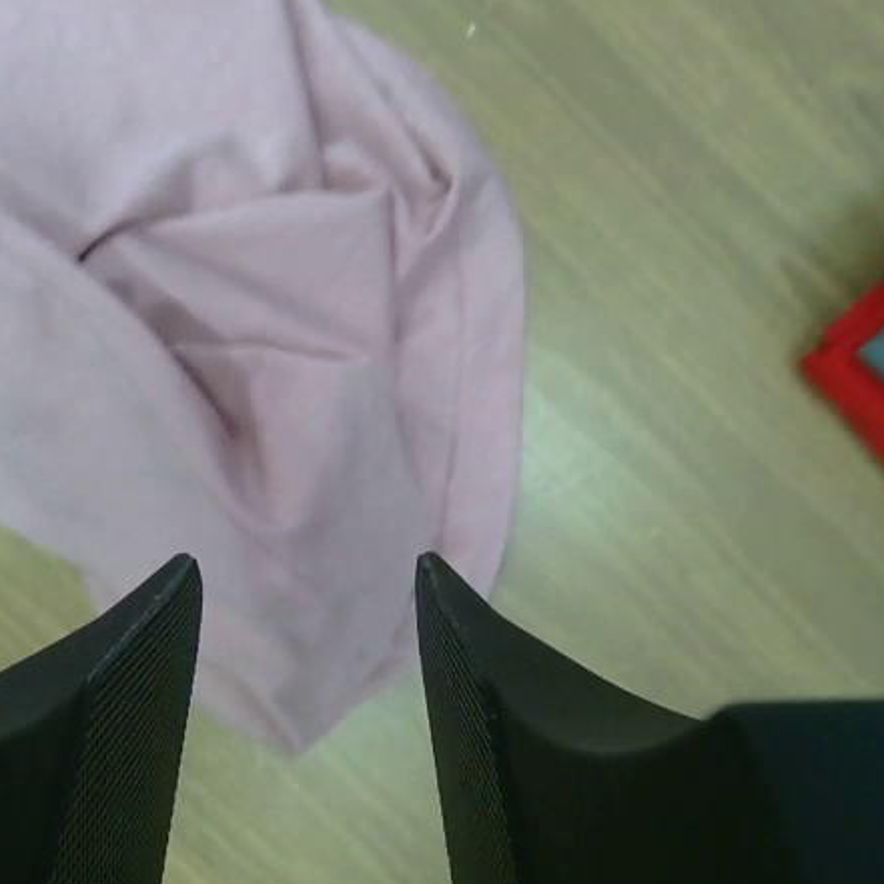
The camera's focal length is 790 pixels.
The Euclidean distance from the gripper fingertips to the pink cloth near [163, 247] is 17 centimeters.
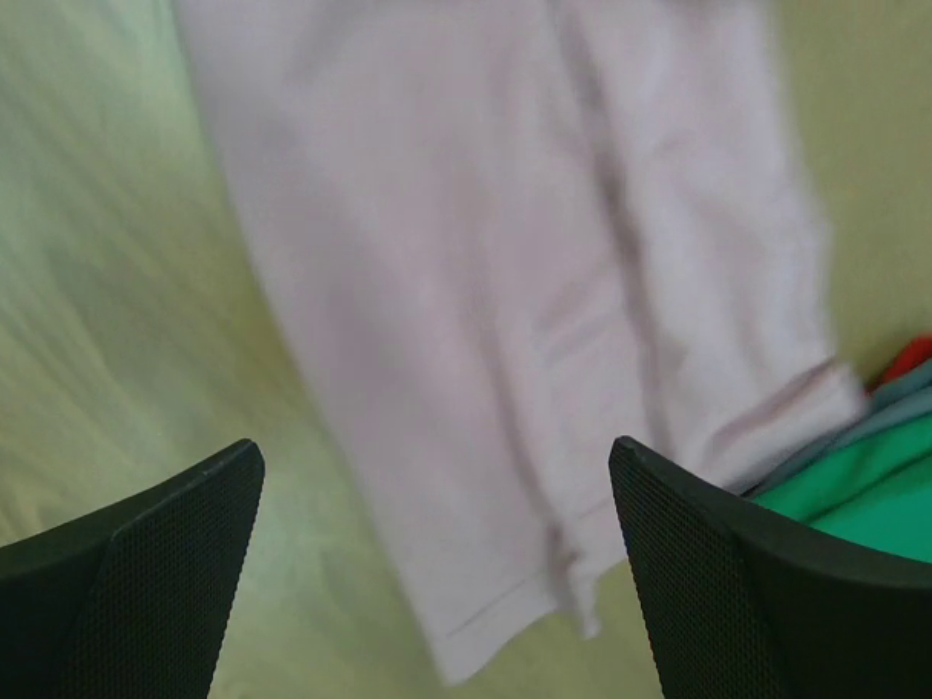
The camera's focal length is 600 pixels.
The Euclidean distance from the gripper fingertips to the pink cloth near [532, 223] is 14 centimeters.
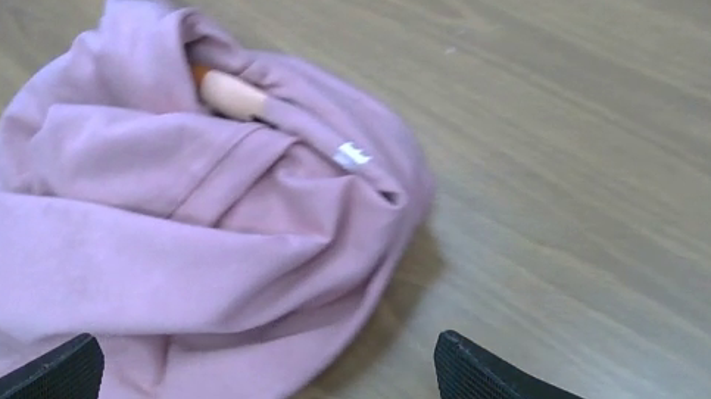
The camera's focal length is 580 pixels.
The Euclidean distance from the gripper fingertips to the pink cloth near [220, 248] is 11 centimeters.
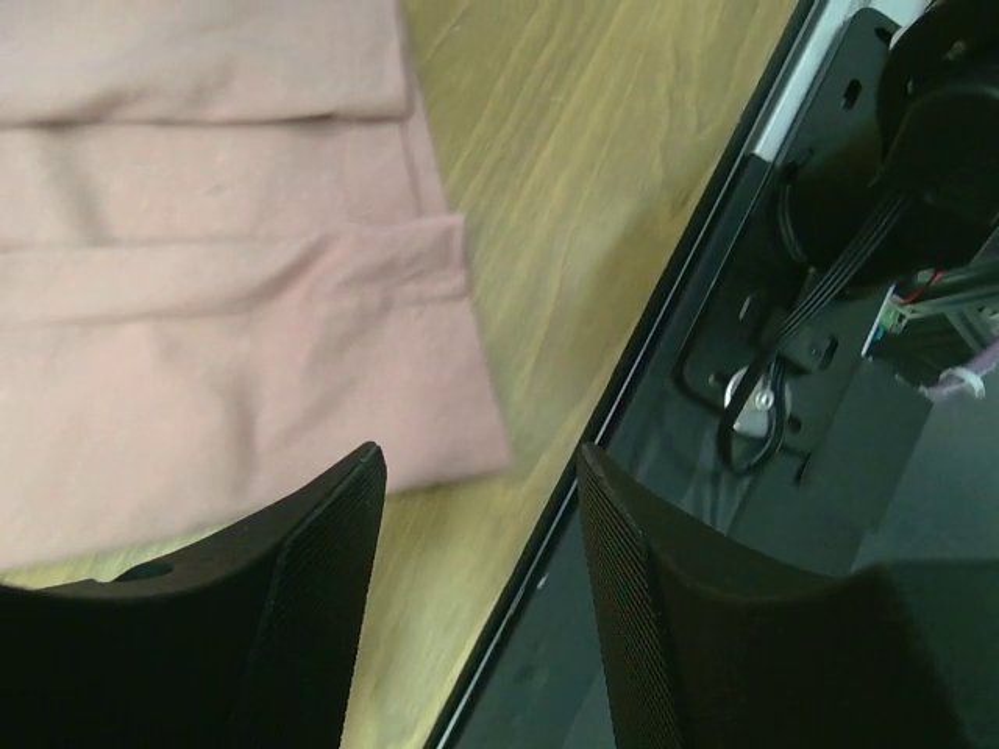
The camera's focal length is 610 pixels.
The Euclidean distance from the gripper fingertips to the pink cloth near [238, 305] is 13 centimeters.
